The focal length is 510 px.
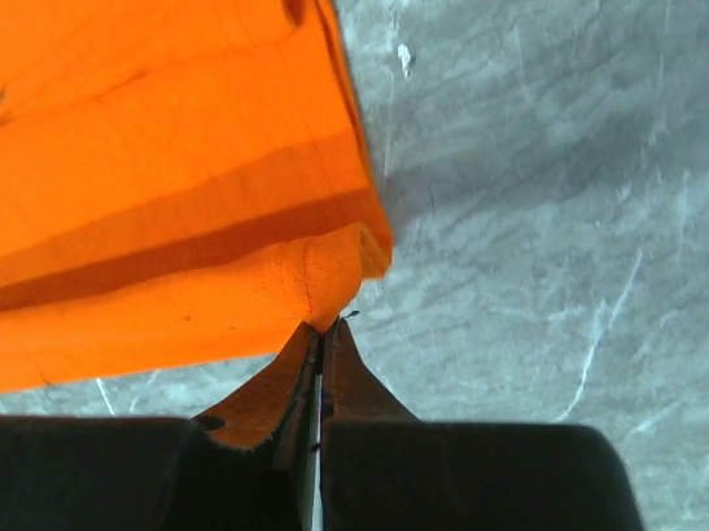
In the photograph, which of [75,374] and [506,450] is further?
[75,374]

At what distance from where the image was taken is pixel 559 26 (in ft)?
0.457

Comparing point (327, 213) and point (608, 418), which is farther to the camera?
point (608, 418)

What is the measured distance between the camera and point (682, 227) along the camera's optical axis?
16.2 centimetres

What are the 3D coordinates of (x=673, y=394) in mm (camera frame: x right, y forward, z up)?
(123, 198, -50)

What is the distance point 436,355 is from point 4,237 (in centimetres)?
19.3

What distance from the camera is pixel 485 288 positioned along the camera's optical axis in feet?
0.615

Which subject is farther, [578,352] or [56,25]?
[578,352]

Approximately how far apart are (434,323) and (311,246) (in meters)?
0.065

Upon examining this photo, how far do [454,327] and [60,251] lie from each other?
0.170 meters

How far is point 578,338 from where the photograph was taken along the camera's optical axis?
192 mm

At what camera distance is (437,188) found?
170 mm

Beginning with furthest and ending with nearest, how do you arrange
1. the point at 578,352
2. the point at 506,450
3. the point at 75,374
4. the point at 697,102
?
1. the point at 75,374
2. the point at 578,352
3. the point at 697,102
4. the point at 506,450

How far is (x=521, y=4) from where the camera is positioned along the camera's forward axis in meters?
0.138

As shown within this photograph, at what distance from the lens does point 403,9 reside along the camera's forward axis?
14.4cm

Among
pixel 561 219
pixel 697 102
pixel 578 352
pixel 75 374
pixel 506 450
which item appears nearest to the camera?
pixel 506 450

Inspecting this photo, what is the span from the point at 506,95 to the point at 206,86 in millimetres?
95

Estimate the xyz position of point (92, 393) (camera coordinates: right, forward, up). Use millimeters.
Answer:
(-139, 266, -68)

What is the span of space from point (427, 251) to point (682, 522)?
0.183m

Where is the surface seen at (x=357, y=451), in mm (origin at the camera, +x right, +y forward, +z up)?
(0, 33, -12)

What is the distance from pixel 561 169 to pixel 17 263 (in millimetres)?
228

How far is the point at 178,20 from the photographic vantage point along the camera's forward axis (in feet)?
0.497

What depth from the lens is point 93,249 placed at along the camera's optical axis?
0.212 m
